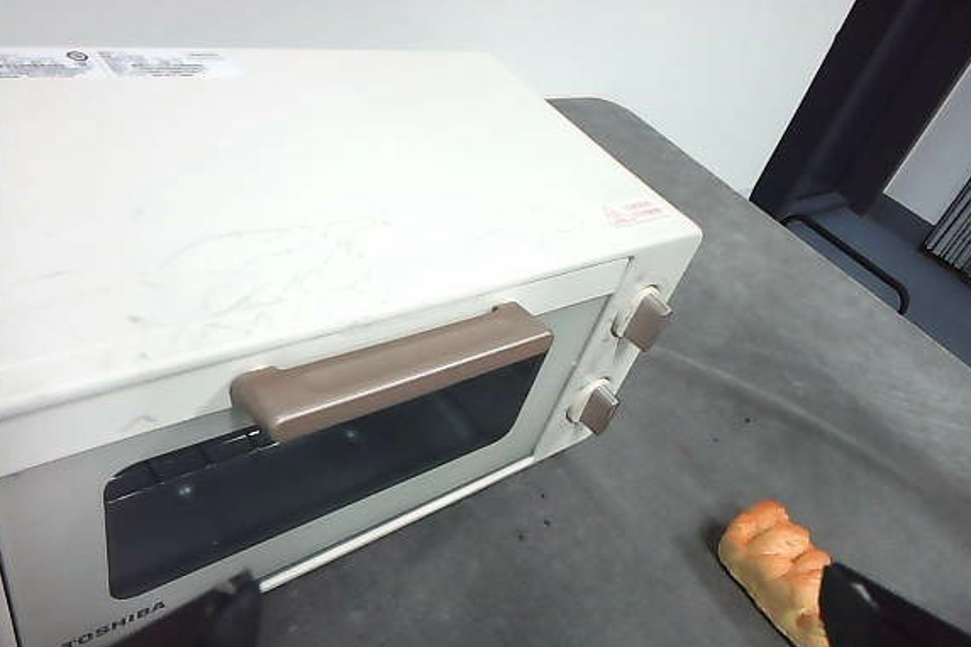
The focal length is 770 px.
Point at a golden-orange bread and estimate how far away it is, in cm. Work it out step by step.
Pixel: (770, 552)
Endpoints: (757, 606), (821, 550)
Apparent size = √((821 − 757)² + (606 − 550)²) = 85 px
Real size ≈ 5.7 cm
Distance from the camera = focal length × real size ÷ apparent size = 770 × 5.7 ÷ 85 = 51.6 cm
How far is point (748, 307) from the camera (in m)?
0.825
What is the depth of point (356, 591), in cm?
43.6
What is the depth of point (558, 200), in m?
0.403
